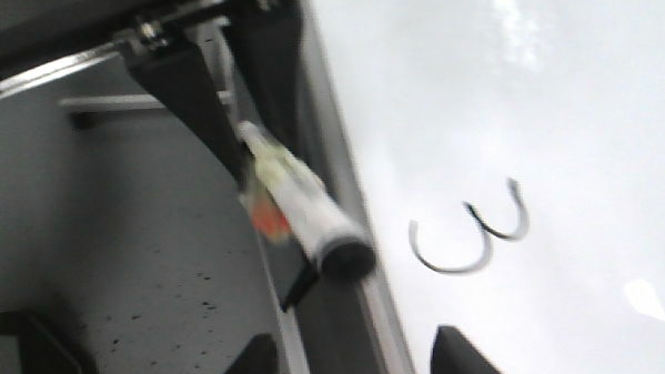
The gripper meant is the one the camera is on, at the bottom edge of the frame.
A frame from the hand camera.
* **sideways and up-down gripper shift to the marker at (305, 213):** 1.5 cm to the left; 2.2 cm up.
